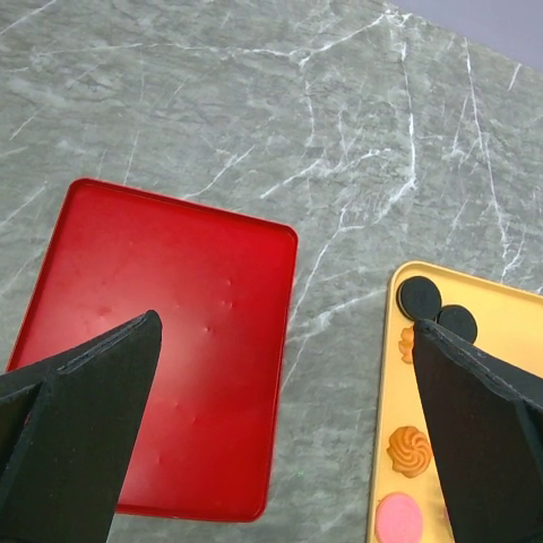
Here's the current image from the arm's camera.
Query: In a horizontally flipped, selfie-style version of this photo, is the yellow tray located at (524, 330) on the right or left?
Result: Left.
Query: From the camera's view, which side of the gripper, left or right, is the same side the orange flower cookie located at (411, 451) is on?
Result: Right.
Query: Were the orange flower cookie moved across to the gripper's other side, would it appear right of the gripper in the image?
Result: No.
